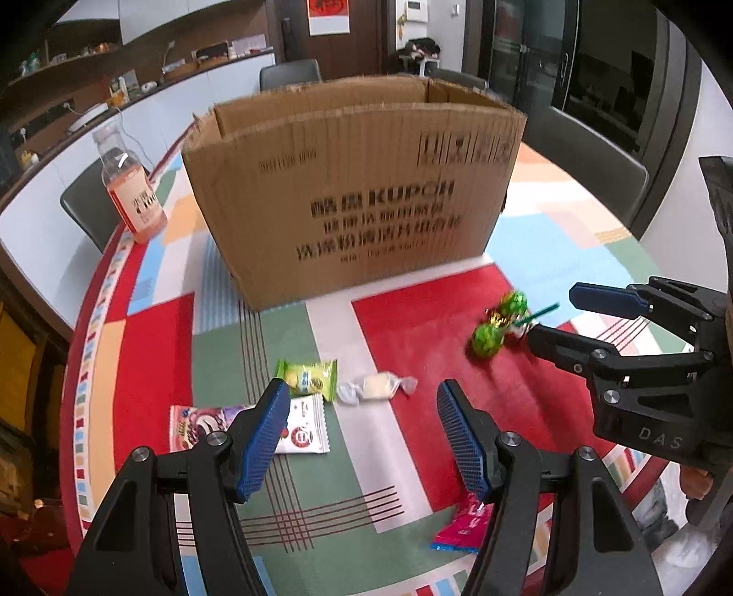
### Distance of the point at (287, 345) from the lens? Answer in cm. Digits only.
21.3

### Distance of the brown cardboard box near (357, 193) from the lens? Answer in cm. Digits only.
16.5

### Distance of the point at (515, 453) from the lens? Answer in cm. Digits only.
6.5

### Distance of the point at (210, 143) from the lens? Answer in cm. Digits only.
11.0

